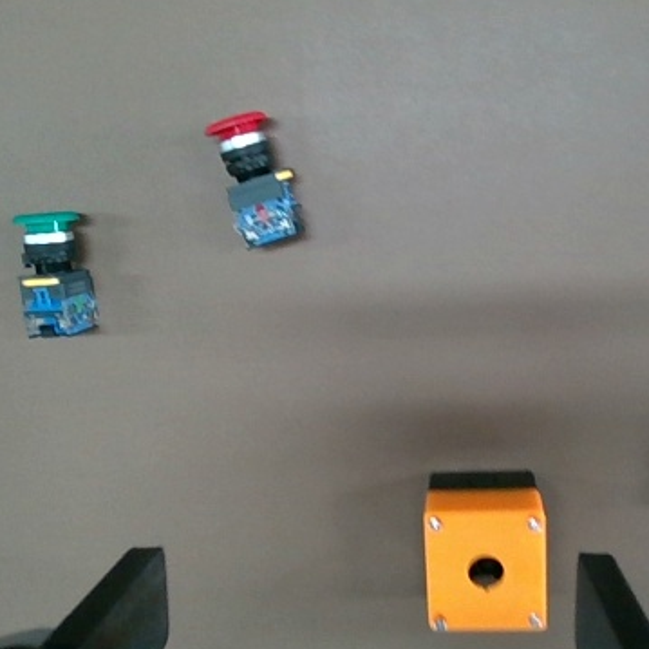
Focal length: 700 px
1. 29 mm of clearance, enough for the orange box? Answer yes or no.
No
